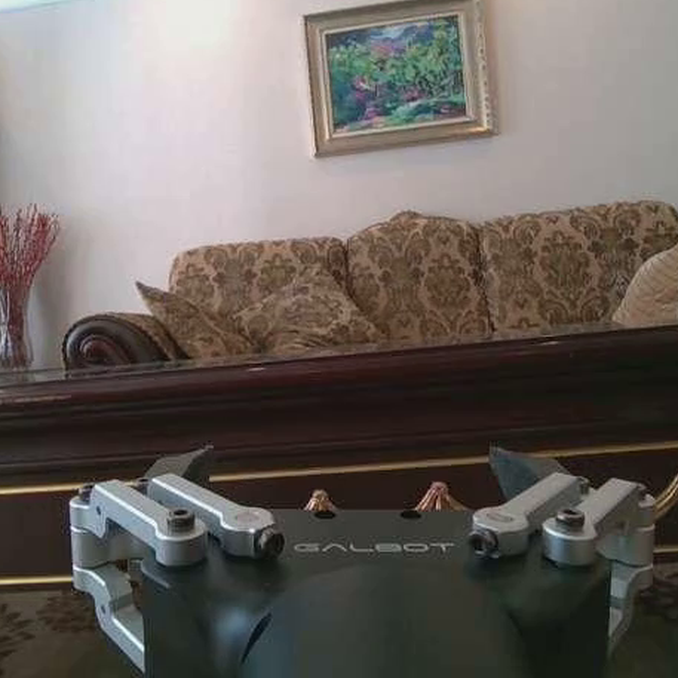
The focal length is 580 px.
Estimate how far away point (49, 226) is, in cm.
269.0
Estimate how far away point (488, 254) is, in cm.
221.0
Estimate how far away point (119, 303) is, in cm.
261.3
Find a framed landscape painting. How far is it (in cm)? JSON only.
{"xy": [396, 68], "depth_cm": 253.3}
